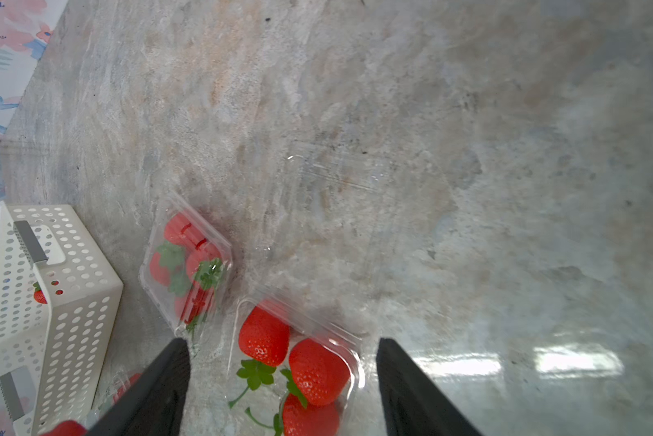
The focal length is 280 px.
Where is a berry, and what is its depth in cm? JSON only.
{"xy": [311, 423], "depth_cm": 19.1}
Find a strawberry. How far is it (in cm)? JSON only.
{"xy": [319, 369], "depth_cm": 18.1}
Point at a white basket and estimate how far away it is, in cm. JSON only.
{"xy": [52, 338], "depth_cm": 31.4}
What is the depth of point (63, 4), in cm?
46.6
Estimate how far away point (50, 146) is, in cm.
49.7
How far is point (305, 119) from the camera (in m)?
0.212
